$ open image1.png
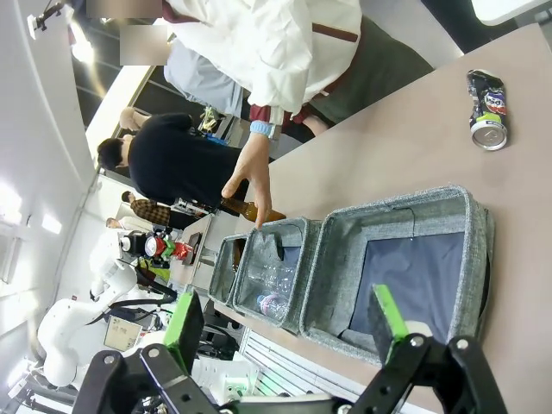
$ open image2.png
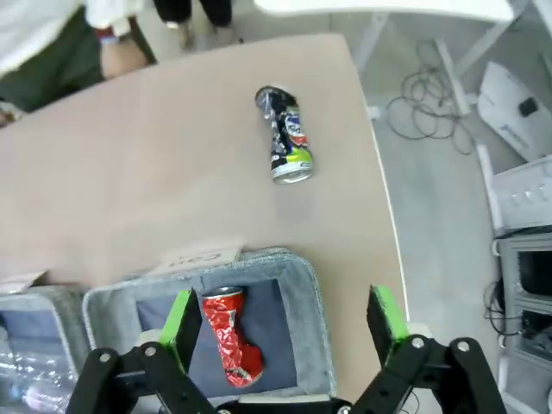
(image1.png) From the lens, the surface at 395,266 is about 47 centimetres away.
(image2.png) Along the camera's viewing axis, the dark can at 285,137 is 38 centimetres out.
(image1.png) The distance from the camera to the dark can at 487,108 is 36 centimetres.
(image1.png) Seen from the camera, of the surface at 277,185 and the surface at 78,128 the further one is the surface at 78,128.
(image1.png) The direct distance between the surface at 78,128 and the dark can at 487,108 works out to 496 centimetres.
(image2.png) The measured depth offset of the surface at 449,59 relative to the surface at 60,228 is 92 centimetres.
